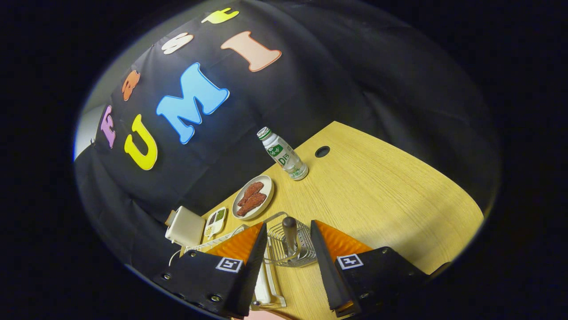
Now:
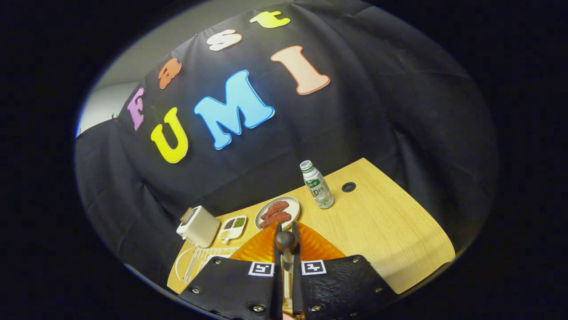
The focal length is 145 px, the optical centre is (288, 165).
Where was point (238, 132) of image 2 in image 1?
[199, 121]
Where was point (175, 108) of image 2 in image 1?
[139, 115]
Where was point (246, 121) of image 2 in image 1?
[204, 108]
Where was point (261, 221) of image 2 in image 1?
[238, 208]
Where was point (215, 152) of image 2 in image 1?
[183, 147]
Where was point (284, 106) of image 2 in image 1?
[239, 86]
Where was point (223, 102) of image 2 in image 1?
[181, 96]
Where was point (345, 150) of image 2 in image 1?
[312, 118]
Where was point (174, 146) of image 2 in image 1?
[145, 153]
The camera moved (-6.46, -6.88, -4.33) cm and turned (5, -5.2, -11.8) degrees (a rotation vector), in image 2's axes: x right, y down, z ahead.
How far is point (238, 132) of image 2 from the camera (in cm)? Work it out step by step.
Match in image 1: (199, 121)
Lens distortion: too large to triangulate
Estimated depth ~ 61.9 cm
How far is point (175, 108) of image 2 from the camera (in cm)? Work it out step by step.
Match in image 1: (139, 115)
Lens distortion: too large to triangulate
Estimated depth ~ 55.1 cm
